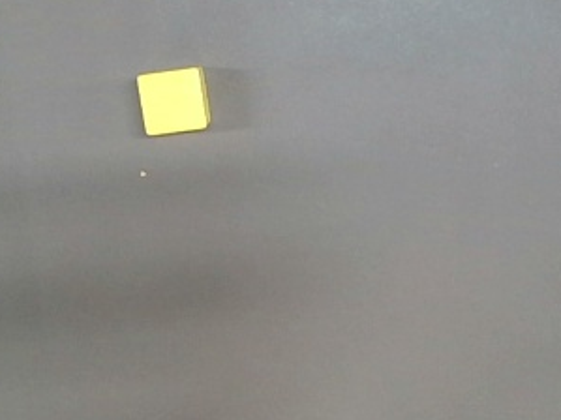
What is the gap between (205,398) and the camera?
2.273 feet

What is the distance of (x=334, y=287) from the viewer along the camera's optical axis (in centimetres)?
66.7

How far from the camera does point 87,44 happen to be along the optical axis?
62.7 cm

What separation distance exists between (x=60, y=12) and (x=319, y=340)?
371 millimetres

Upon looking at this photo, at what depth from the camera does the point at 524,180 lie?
641 mm

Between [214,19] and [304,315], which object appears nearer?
[214,19]

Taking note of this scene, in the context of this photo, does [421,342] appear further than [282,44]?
Yes

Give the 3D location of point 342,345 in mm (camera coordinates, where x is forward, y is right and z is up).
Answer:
(678, 58, -126)

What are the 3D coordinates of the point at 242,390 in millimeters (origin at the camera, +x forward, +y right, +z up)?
(690, -35, -170)

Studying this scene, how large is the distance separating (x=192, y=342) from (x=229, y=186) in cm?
15.1

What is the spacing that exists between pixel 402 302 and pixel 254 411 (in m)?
0.175

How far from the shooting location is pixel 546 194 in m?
0.643

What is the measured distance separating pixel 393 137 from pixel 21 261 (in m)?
0.353

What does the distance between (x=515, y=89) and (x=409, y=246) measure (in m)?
0.167

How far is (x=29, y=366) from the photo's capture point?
69.0 cm

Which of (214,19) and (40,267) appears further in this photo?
(40,267)

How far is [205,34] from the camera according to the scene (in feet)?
2.043

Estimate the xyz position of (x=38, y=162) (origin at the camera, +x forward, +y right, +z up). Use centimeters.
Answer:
(65.0, -21.4, 4.3)

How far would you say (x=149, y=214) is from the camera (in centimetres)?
65.7

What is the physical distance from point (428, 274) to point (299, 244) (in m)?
0.122

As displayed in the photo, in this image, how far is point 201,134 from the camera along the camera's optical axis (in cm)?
64.1
